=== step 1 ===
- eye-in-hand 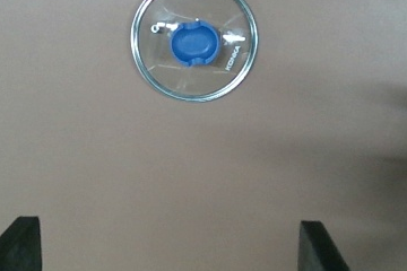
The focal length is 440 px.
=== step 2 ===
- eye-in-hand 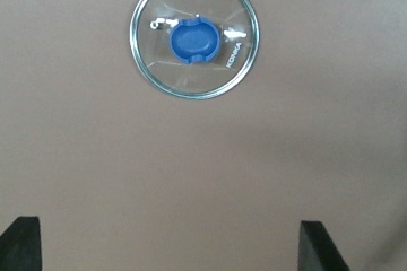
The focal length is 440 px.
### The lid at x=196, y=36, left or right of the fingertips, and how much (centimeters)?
Right by 0.7 centimeters.

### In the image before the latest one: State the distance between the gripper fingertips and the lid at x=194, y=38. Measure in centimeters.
40.2 centimeters.

